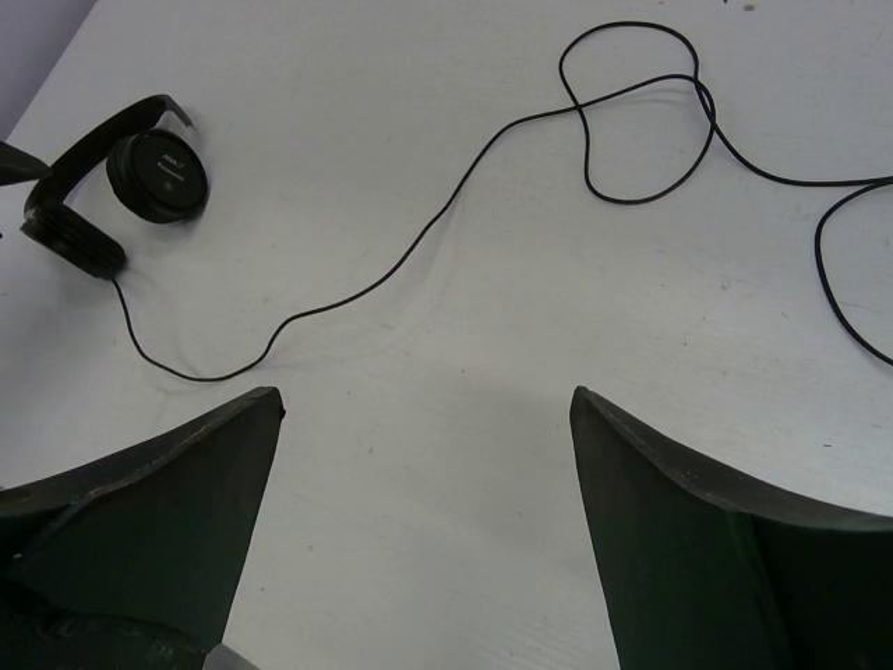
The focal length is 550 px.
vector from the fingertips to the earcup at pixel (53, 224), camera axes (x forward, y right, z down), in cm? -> (27.3, -30.1, -11.0)
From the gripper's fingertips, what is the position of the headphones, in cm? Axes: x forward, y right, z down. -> (26.6, -21.6, -14.7)
